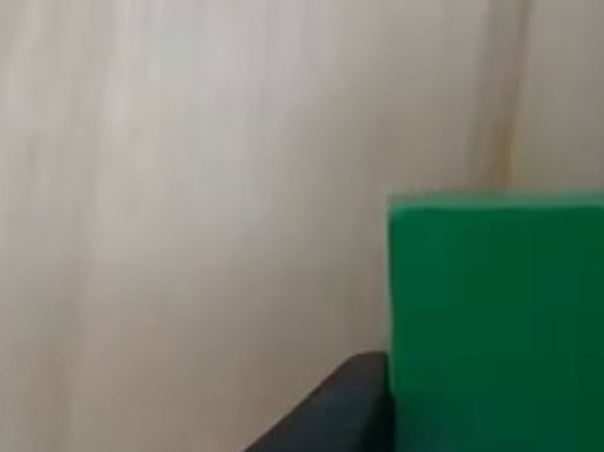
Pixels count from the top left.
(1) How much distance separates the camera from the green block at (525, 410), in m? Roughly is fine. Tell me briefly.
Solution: Roughly 0.08 m from the viewpoint.
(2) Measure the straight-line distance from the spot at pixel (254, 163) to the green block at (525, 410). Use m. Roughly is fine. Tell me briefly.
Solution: About 0.04 m.
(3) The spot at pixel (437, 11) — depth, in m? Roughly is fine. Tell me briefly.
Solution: About 0.10 m.
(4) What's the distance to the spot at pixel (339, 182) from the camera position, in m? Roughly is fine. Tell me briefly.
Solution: Roughly 0.10 m.
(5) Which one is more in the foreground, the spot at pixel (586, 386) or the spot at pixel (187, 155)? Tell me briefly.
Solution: The spot at pixel (586, 386).
